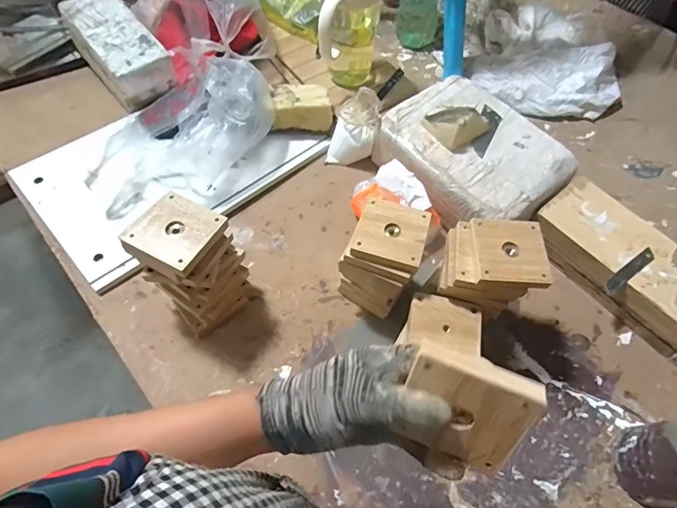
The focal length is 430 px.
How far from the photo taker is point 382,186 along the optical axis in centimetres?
66.7

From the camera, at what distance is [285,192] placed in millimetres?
722

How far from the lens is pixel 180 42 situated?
853 mm

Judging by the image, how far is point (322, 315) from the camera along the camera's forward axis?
0.610m

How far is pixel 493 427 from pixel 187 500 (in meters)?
0.195

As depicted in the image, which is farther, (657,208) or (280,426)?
(657,208)

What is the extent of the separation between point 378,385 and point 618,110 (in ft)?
2.679

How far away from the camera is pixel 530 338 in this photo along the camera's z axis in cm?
60.9

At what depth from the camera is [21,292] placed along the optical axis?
1.486m

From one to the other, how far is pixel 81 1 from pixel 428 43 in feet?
2.242

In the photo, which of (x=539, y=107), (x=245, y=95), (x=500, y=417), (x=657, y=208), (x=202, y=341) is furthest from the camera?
(x=539, y=107)

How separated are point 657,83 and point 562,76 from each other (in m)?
0.215

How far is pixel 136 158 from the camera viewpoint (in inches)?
26.20

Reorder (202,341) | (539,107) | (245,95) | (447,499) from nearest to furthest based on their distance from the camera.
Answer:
(447,499)
(202,341)
(245,95)
(539,107)

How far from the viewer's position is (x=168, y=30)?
0.836m

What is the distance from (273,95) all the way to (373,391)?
582mm

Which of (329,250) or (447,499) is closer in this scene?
(447,499)

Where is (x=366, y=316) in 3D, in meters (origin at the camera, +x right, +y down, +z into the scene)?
(0.040, 0.090, 0.613)

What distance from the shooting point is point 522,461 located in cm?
52.9

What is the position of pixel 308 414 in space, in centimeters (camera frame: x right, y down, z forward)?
(-2.1, 11.2, 29.8)

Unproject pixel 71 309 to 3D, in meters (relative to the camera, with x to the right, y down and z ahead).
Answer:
(-0.903, 0.187, 1.442)

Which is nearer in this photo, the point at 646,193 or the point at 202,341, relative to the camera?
the point at 202,341

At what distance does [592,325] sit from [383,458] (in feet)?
1.186
